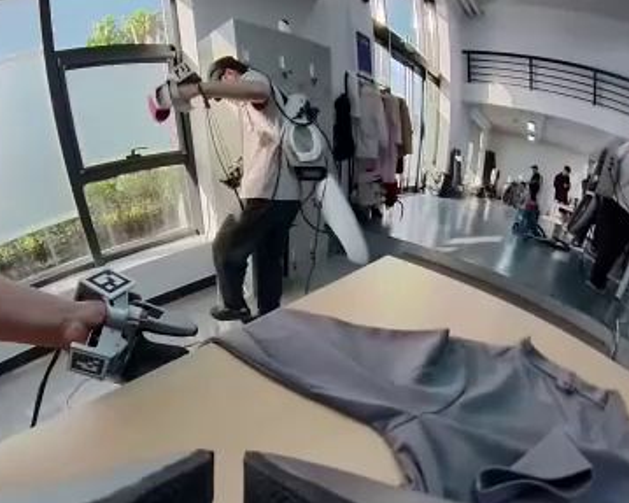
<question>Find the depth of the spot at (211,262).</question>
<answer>Estimated at 2.10 m.</answer>
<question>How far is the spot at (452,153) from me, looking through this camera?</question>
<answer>Depth: 6.29 m.</answer>
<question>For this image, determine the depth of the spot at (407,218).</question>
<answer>Looks like 3.52 m.</answer>
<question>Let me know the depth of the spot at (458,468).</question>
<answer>Estimated at 0.19 m.</answer>
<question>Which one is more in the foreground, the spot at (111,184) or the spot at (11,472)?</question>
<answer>Looks like the spot at (11,472).</answer>
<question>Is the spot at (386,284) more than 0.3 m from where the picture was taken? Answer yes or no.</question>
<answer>yes</answer>
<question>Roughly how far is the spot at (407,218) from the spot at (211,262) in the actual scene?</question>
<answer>About 2.51 m apart.</answer>
